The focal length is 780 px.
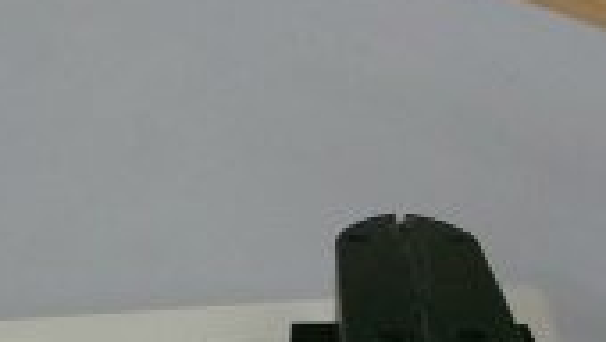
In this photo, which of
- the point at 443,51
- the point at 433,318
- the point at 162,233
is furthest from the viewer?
the point at 443,51

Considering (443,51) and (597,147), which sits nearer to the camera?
(597,147)

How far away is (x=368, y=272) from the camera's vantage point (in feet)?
0.296

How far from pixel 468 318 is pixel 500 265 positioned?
9.1 cm

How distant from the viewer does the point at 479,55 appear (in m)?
0.213

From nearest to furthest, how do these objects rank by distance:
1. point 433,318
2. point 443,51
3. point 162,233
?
point 433,318 < point 162,233 < point 443,51

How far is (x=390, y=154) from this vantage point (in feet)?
0.622

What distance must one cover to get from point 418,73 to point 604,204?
61mm

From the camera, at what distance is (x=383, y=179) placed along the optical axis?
0.606 feet

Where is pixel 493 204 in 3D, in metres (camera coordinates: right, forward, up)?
(0.044, 0.178, -0.008)

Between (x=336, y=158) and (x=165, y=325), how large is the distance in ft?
0.236

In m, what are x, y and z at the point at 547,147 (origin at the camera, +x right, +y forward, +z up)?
(0.060, 0.189, 0.006)

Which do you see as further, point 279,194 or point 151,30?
point 151,30

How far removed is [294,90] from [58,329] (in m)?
0.096

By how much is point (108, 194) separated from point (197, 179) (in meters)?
0.021

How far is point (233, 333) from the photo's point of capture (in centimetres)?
13.1

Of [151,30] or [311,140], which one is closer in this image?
[311,140]

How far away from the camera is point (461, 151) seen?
0.622 feet

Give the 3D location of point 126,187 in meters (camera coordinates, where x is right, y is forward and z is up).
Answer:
(-0.042, 0.187, -0.004)

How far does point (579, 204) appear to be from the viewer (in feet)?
0.579

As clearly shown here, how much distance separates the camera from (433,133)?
19.4 cm

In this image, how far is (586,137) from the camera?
191 mm

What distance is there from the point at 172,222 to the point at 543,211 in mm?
85
